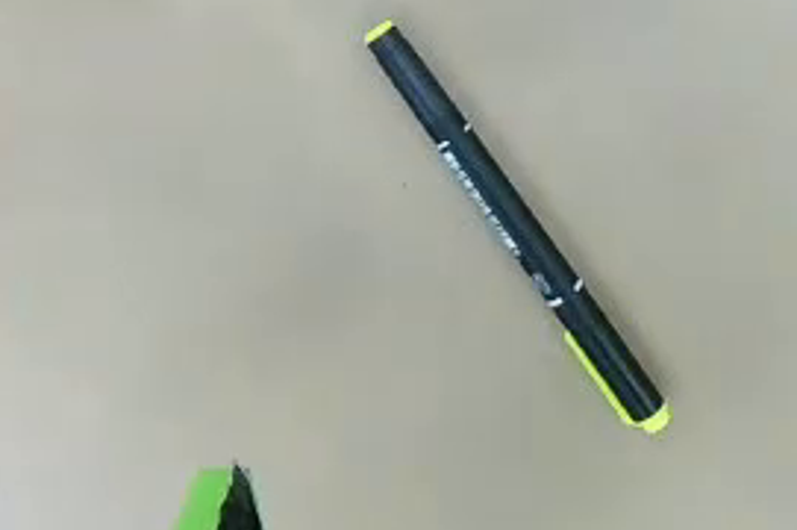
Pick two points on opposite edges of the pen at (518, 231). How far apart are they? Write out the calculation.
Actual size: about 13.4 cm
Endpoints: (376, 26), (656, 430)
Apparent size = sqrt((656 - 376)^2 + (430 - 26)^2) = 492 px
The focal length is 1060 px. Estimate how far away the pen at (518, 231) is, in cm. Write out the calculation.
Depth = focal length * actual size / apparent size = 1060 * 13.4 / 492 = 28.9 cm
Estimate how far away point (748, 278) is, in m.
0.283
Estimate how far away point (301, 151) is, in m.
0.287
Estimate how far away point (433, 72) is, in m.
0.279
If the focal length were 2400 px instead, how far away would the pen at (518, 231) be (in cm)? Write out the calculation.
Depth = focal length * actual size / apparent size = 2400 * 13.4 / 492 = 65.4 cm
